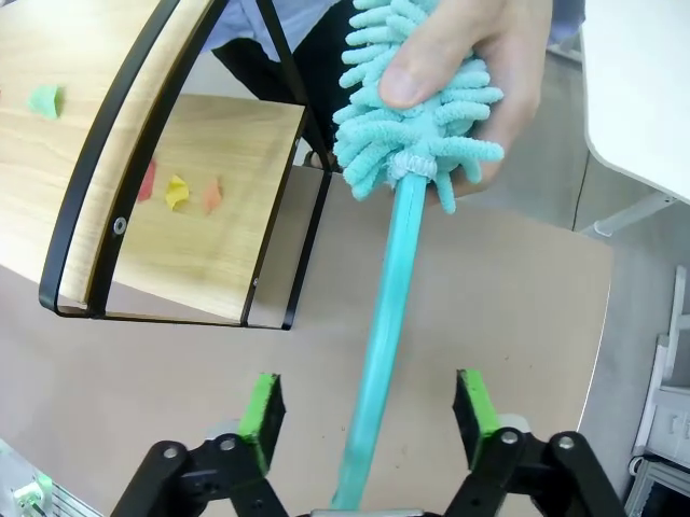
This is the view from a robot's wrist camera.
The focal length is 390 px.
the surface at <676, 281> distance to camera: 128.8 centimetres
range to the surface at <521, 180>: 140.6 centimetres
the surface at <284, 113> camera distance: 33.1 centimetres
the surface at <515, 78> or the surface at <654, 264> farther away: The surface at <654, 264>
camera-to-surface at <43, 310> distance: 50.3 centimetres
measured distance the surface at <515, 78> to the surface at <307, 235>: 35.8 centimetres
